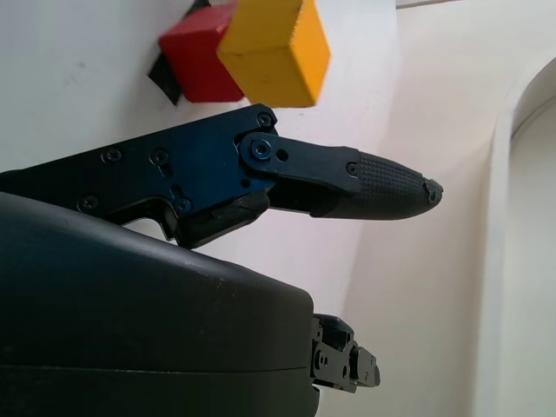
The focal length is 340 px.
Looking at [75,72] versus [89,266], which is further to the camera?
[75,72]

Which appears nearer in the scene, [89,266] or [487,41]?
[89,266]

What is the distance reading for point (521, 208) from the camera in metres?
0.73

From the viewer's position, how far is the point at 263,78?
20.3 cm

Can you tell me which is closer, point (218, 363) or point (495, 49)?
point (218, 363)

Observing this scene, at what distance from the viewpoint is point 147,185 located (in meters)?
0.08

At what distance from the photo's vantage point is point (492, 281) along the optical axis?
1.822 feet

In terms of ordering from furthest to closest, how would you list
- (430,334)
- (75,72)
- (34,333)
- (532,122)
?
(532,122) > (430,334) > (75,72) > (34,333)

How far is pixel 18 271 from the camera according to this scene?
0.152 feet

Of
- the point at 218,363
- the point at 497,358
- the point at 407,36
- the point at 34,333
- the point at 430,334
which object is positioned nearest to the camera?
the point at 34,333

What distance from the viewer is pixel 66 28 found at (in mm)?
169

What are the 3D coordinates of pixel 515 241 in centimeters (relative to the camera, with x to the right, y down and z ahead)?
(48.0, 6.6, 70.6)

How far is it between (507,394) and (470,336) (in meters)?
0.11

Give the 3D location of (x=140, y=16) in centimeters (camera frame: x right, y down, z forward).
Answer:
(-8.9, -11.8, 20.8)

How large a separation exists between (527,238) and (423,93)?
434 millimetres

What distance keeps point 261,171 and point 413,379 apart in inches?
26.61

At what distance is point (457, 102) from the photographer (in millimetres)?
857

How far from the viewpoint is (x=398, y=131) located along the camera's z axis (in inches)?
33.76

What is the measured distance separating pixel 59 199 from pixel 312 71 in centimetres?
16.7

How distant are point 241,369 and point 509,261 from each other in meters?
0.78

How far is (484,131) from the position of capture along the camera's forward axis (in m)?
0.81

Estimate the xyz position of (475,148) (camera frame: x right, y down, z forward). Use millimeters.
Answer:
(446, -142, 794)

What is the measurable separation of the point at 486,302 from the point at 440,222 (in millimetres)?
232
